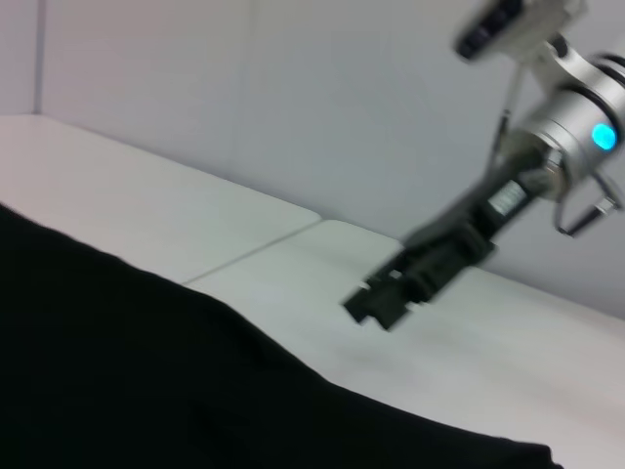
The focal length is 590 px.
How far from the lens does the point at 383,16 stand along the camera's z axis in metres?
0.80

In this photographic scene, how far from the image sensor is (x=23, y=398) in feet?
1.20

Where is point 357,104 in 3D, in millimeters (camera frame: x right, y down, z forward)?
(73, -188, 839)

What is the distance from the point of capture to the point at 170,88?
946mm

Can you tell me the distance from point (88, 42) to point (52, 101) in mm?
131

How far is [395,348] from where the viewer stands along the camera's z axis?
537mm

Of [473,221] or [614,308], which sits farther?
[614,308]

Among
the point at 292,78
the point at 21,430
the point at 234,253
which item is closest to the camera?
the point at 21,430

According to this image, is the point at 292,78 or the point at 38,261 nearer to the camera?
the point at 38,261

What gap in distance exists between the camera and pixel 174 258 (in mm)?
614

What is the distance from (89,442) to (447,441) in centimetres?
23.3

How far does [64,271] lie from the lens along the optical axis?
52.8 cm

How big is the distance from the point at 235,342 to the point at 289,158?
46.8 cm

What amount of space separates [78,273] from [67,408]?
0.621ft

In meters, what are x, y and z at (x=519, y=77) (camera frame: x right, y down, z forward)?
(0.263, -0.197, 0.740)

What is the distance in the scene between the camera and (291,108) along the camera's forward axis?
2.880ft

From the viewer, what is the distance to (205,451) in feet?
1.16

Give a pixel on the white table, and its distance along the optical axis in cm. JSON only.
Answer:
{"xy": [155, 214], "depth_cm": 72.4}
